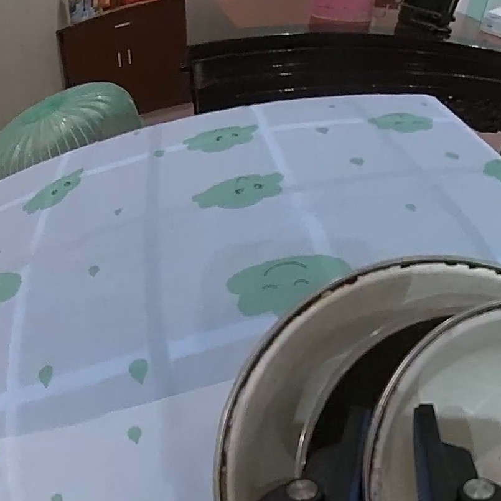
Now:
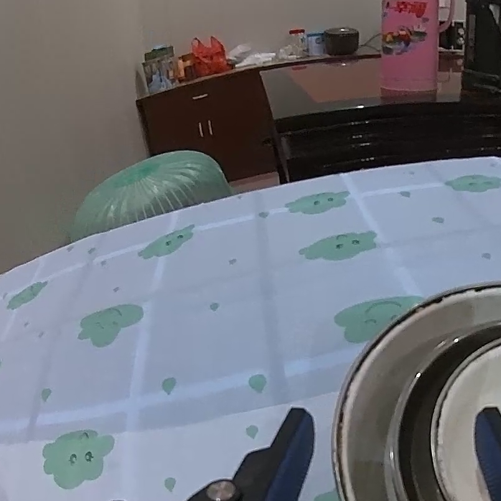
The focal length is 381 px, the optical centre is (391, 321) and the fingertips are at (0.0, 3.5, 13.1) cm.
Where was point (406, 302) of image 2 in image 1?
[314, 264]
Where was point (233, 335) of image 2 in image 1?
[112, 307]
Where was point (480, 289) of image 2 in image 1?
[409, 264]
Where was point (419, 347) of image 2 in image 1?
[335, 331]
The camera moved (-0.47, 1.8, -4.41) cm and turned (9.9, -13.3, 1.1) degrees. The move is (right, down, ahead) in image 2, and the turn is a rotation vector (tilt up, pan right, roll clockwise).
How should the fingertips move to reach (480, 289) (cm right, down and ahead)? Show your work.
In image 1: (409, 264)
Lens distortion: small
Corrected for the turn = (409, 264) rotated by (-9.9, 13.3, -1.1) degrees = (499, 328)
Disparity in y = 328 - 289 = 39 px
Pixels from centre = 328 - 321 = 7 px
Depth = (focal length * move down - pixels from centre * move ahead) / disparity = (381 * 1.8 - 7 * (-4.41)) / 39 = (685.8 - (-30.87)) / 39 = 716.67 / 39 = 18.4 cm
Right of the camera = (x - centre x) * depth / focal length = (480 - 391) * 18.4 / 381 = 4.3 cm
Down from the camera = (y - centre y) * depth / focal length = (289 - 321) * 18.4 / 381 = -1.5 cm
Offset = (right, down, depth) - fingertips = (4.3, -1.5, 18.4) - (0.0, 3.5, 13.1) = (4.3, -5.0, 5.3) cm
Would the fingertips close on that exact spot? no
